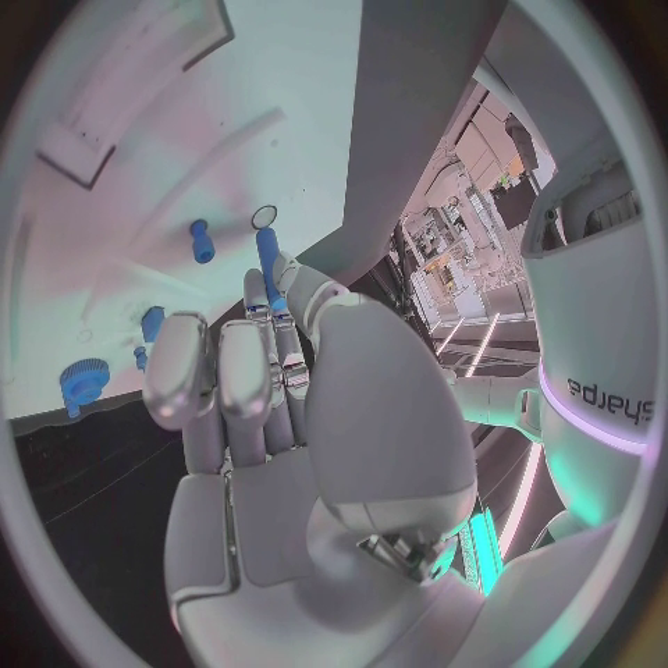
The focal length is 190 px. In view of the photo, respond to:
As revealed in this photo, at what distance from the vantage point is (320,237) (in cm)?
23.2

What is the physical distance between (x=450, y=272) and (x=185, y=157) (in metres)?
3.882

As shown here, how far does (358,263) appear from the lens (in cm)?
47.9

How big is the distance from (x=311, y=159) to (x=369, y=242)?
289 millimetres

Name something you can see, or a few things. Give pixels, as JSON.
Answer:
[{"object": "blue peg", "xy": [267, 266]}]

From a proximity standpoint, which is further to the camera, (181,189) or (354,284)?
(354,284)

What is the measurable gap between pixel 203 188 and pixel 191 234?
3.0 cm

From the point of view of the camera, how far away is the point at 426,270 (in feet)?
9.749

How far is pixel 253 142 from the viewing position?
0.257ft

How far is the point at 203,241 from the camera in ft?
0.309

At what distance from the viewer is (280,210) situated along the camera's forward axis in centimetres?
14.2

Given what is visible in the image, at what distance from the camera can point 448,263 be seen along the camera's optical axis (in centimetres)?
300.5

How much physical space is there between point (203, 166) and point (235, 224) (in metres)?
0.051

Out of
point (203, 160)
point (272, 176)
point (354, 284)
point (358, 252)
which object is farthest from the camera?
point (354, 284)

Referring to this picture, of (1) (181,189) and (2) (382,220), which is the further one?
(2) (382,220)

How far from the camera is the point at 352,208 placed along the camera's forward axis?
21.6cm

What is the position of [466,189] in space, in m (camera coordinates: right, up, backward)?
(1.943, 1.603, -1.897)

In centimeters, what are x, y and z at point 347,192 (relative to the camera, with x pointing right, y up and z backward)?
(2.1, 12.1, -17.9)
